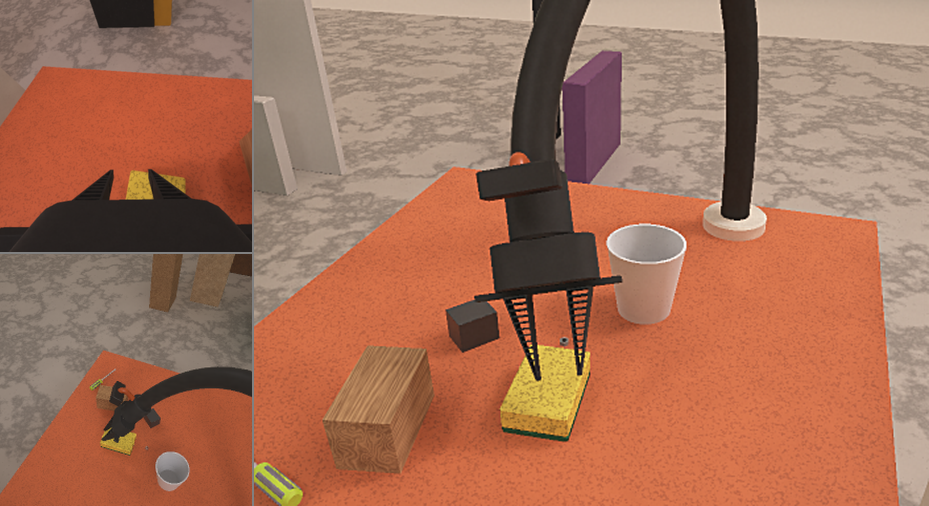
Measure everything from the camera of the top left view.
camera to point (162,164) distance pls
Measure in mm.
224 millimetres
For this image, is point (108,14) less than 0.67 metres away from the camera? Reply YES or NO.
NO
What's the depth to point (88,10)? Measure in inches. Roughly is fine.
73 inches
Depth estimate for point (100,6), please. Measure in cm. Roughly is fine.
142 centimetres
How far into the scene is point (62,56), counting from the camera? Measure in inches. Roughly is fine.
59 inches
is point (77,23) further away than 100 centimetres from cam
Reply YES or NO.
YES
